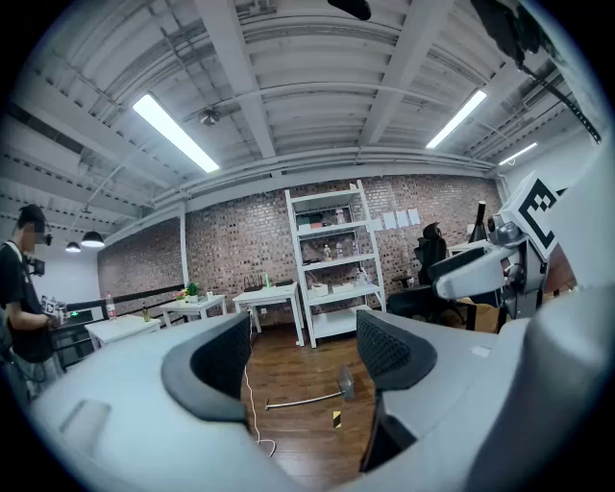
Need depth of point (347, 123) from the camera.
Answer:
1.82 metres.
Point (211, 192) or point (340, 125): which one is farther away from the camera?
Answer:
Point (211, 192).
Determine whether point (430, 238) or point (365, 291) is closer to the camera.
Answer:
Point (430, 238).
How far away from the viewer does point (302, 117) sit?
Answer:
1.63 metres.
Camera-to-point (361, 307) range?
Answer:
2.09 metres.
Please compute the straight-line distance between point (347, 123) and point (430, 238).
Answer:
2.02 metres.
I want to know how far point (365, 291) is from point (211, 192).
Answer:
3.08 metres.
